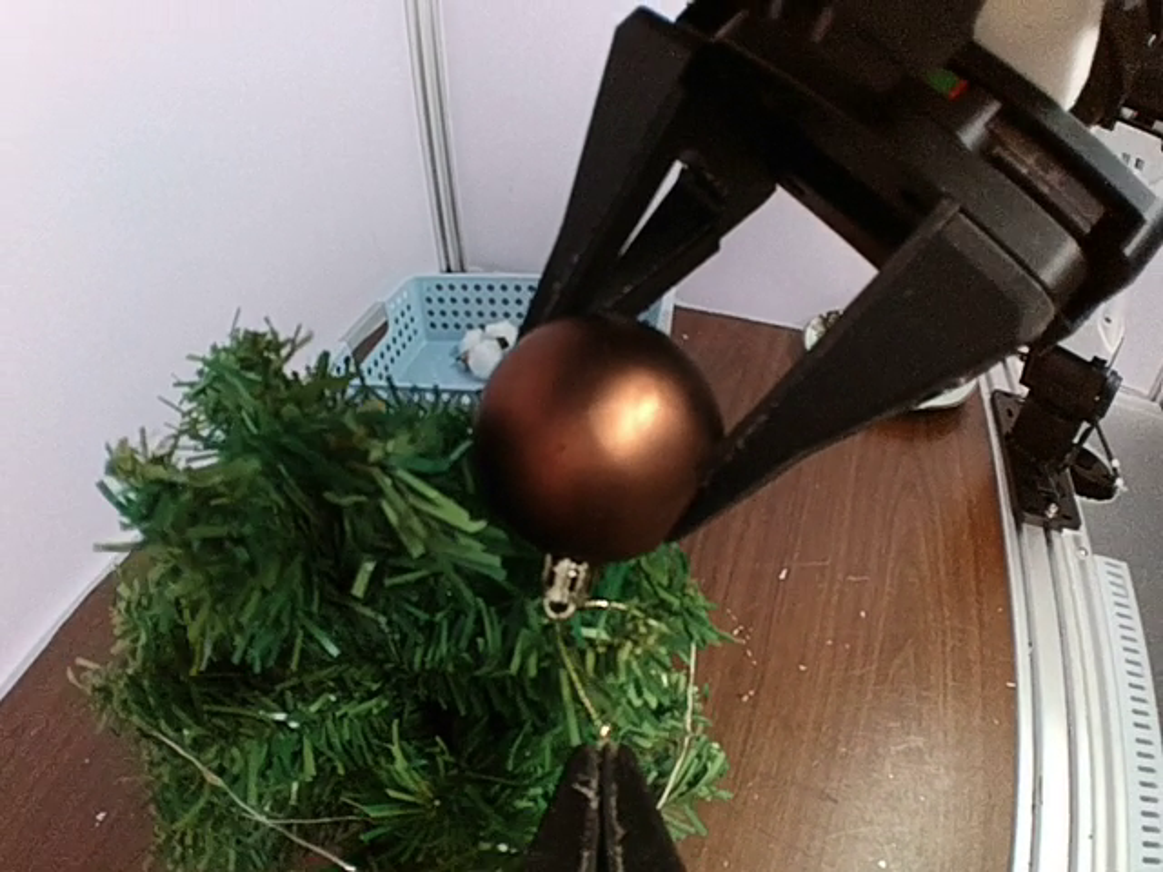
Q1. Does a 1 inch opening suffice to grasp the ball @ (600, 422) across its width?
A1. no

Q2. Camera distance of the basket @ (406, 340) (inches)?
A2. It's 25 inches away.

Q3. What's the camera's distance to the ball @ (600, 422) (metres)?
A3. Somewhere near 0.10 metres.

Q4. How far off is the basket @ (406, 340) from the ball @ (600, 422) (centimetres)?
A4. Somewhere around 58 centimetres.

